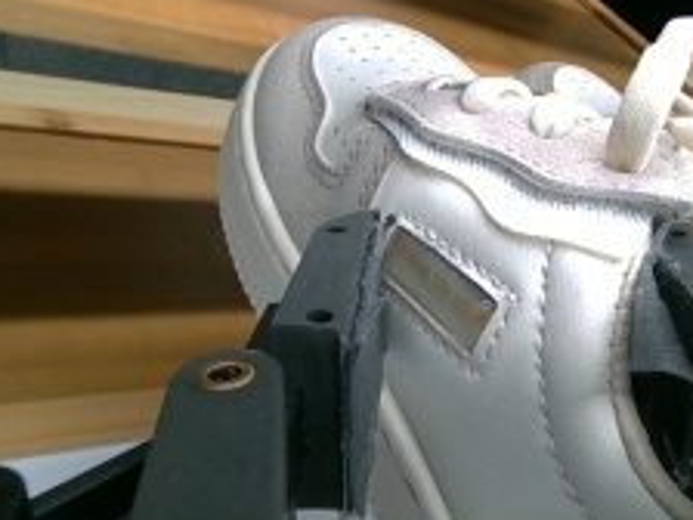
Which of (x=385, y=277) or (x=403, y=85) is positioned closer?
(x=385, y=277)

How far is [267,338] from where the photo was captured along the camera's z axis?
0.266 feet

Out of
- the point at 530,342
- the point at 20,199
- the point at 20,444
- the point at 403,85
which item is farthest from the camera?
the point at 20,199

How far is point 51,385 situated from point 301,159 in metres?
0.220

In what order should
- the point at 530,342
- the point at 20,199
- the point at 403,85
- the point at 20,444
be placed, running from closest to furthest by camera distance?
the point at 530,342, the point at 403,85, the point at 20,444, the point at 20,199

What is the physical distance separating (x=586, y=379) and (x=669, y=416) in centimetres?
1.1

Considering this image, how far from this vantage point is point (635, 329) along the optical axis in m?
0.083

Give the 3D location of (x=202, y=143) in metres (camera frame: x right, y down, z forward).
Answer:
(-0.094, -0.078, 0.465)

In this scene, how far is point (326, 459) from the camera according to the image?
78 mm

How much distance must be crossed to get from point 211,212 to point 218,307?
7.8 centimetres

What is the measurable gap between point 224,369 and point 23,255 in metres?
0.309

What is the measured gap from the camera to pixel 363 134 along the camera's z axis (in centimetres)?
12.0

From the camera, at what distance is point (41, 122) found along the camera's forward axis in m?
0.420

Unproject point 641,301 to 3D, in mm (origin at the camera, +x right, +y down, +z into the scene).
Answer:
(39, 6, 85)

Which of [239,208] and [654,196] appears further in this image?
[239,208]

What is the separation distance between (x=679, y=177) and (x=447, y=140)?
0.035 meters

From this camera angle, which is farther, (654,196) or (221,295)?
(221,295)

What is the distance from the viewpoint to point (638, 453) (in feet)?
0.255

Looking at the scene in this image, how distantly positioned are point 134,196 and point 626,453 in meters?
0.366

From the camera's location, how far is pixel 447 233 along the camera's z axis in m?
0.096

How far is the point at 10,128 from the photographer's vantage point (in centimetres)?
41.0

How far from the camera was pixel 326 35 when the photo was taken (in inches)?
6.03

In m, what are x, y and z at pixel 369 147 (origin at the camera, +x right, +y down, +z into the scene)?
(0.004, -0.020, 0.116)
